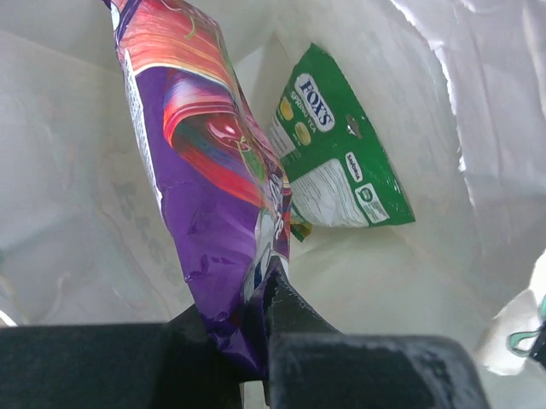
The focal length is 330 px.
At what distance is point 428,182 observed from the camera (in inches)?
7.09

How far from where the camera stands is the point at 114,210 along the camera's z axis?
0.516ft

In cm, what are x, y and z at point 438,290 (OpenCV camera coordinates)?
(9.1, 4.7, 18.6)

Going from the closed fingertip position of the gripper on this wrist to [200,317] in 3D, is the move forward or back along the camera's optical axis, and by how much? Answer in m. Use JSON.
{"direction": "back", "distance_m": 0.068}

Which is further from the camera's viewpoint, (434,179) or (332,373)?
(434,179)

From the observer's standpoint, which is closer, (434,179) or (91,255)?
(91,255)

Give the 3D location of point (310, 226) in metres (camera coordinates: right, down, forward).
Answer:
(0.031, 0.018, 0.312)

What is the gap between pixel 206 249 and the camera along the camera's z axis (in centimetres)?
7.7

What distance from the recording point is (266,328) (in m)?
0.075

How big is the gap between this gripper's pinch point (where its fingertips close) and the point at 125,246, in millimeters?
64

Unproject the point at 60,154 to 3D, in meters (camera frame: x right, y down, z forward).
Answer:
(-0.087, -0.021, 0.131)

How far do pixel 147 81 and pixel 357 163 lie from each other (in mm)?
168

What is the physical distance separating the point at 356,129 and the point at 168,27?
0.490 feet

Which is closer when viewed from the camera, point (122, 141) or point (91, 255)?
point (91, 255)

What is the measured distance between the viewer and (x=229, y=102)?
0.102 m

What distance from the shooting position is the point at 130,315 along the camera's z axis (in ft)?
0.442

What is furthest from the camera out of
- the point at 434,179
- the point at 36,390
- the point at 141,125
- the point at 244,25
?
the point at 244,25

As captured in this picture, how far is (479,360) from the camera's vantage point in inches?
4.30

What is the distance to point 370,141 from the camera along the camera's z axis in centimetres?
22.3

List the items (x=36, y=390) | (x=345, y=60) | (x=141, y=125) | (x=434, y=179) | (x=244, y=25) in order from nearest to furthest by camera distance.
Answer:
(x=36, y=390) → (x=141, y=125) → (x=434, y=179) → (x=345, y=60) → (x=244, y=25)

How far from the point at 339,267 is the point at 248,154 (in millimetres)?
192

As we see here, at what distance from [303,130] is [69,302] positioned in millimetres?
191

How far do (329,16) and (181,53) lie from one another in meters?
0.110

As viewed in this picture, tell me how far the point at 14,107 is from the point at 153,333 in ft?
0.378

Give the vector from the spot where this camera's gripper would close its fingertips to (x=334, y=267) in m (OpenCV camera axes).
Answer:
(0.055, 0.024, 0.125)

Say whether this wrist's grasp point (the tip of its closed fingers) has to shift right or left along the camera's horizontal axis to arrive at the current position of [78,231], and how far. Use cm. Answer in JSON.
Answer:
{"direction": "left", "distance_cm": 7.1}

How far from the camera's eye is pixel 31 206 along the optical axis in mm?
112
